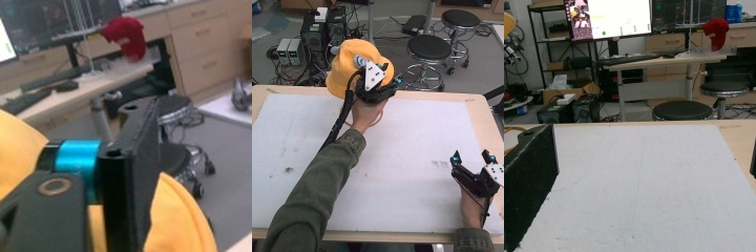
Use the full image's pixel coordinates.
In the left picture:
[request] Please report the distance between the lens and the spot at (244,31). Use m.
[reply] 2.788
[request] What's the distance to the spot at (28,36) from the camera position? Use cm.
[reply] 167.1
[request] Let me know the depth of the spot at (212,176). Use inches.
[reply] 70.7
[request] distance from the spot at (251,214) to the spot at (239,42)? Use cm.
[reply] 191.6
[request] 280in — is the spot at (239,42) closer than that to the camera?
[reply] Yes
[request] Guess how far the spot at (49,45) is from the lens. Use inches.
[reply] 67.3
